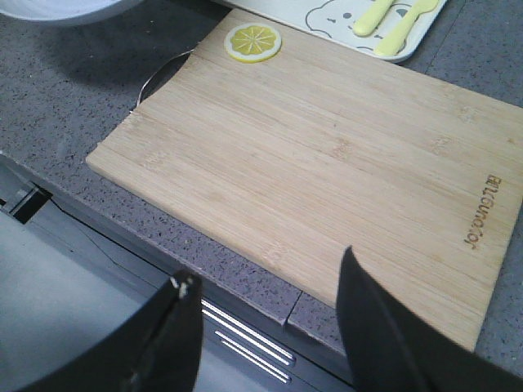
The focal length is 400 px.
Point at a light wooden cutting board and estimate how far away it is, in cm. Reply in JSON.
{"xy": [313, 151], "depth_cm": 34.5}
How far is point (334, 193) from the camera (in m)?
0.322
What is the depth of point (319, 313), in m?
0.290
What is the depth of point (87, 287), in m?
1.189
